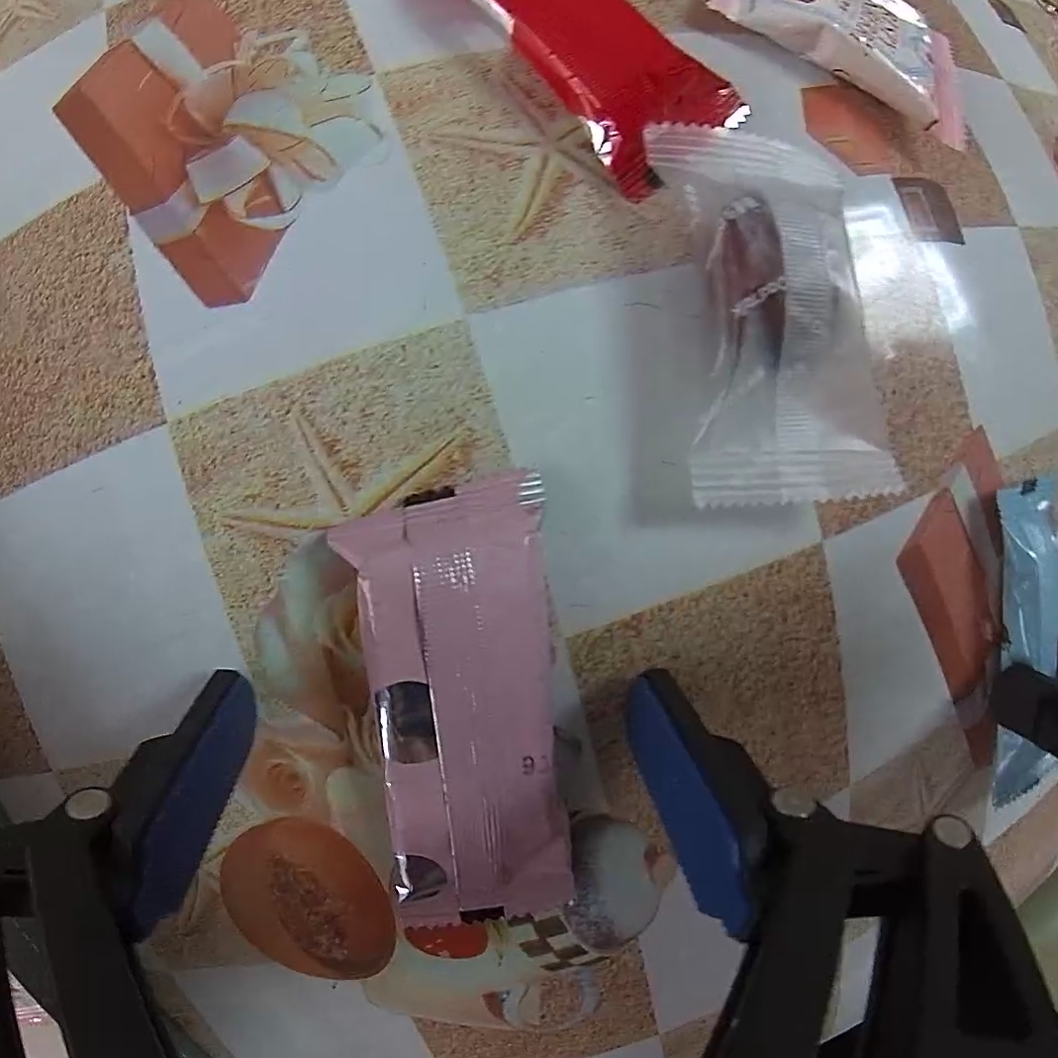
(1) Next, the distance between the pink snack packet near x=465, y=700 and the patterned tablecloth near x=79, y=363.
a. 105 millimetres b. 50 millimetres c. 24 millimetres
Solution: a. 105 millimetres
(2) From this photo, how wide is the pink snack packet near x=465, y=700?
Solution: 31 millimetres
(3) How far is the pink snack packet near x=465, y=700 from where the picture was taken?
a. 290 millimetres b. 105 millimetres c. 175 millimetres d. 481 millimetres
Solution: b. 105 millimetres
